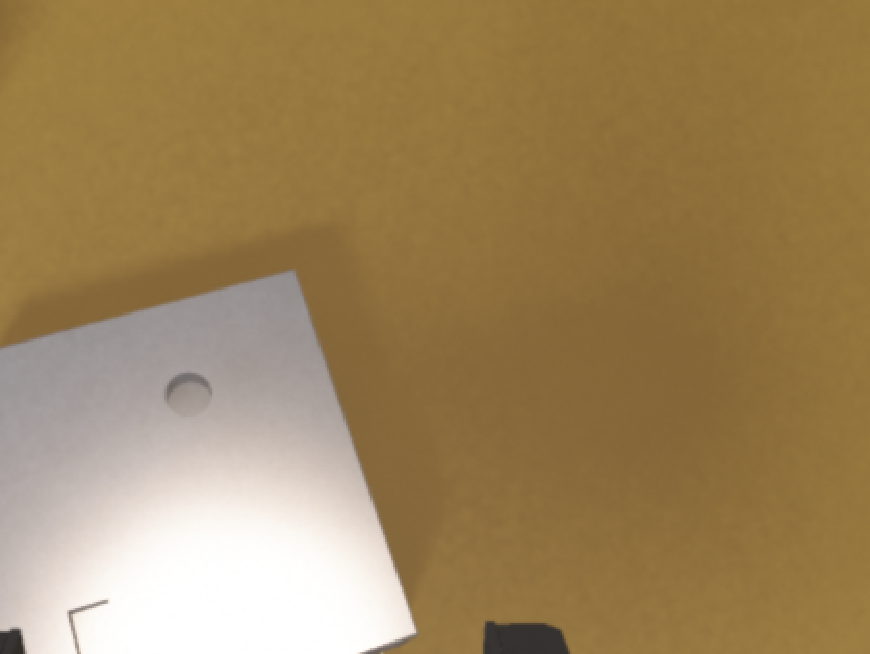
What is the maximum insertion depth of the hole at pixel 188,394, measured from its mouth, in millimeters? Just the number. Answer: 6
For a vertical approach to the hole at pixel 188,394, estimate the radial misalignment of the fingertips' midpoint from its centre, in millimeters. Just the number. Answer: 48
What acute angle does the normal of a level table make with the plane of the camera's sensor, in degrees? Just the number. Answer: 67
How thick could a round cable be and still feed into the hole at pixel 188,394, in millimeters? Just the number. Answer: 8
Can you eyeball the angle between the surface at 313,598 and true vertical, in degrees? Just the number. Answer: 90
